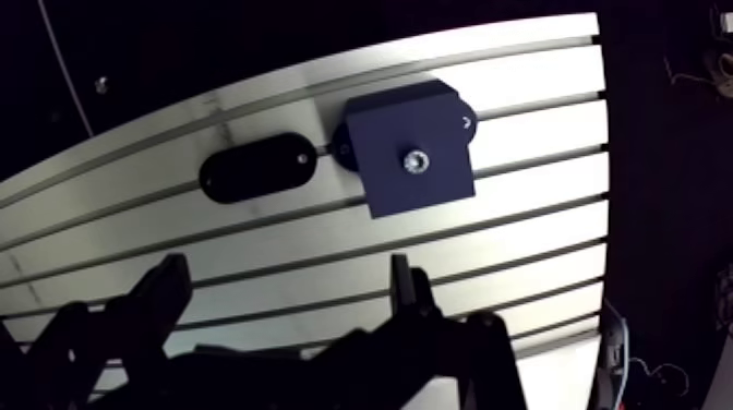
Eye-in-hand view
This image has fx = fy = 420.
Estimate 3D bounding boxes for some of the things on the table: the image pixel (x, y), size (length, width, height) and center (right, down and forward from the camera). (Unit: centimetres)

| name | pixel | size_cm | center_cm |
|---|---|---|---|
| dark blue box | [409, 143] | [9.3, 7.7, 7.8] | [3.9, -4.8, 29.7] |

